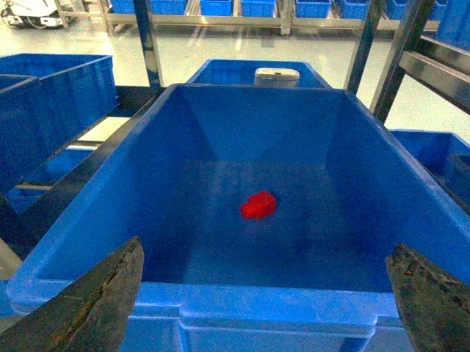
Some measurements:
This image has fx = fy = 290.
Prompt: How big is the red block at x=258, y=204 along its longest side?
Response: About 6.7 centimeters

